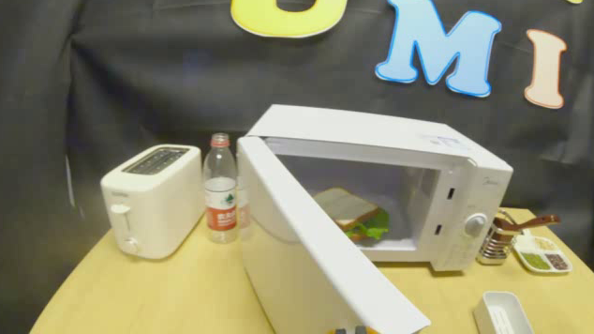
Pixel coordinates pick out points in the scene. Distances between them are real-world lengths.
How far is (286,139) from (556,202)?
103.6 centimetres

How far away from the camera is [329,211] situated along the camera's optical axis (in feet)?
1.997

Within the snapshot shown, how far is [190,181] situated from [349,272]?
0.525m

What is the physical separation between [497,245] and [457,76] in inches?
21.21

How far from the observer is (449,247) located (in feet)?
1.591

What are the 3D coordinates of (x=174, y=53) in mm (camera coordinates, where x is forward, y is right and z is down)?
(710, -339, -348)

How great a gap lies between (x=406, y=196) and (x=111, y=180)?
603 mm

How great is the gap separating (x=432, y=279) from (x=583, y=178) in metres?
0.852

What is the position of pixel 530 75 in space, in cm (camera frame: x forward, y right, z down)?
(69.6, 71.4, -36.3)

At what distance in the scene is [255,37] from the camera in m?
0.704

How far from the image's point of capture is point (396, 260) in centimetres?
55.3

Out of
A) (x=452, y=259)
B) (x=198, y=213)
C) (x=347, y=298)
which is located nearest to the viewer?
(x=347, y=298)

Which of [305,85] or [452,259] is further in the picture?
[305,85]

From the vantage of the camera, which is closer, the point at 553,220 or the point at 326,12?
the point at 553,220

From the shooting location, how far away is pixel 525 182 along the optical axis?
0.801 meters

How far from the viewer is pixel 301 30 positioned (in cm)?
70.0

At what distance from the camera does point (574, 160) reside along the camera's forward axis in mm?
728

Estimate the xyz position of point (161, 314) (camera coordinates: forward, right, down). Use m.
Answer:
(0.396, -0.233, 0.258)

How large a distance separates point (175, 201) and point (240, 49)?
45.3 centimetres

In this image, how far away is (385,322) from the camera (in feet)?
0.414

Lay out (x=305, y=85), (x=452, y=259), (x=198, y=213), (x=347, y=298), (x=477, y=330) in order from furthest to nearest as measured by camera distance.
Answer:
(x=305, y=85) → (x=198, y=213) → (x=452, y=259) → (x=477, y=330) → (x=347, y=298)

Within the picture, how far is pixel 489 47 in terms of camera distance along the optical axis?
2.260 ft

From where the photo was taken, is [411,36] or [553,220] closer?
[553,220]
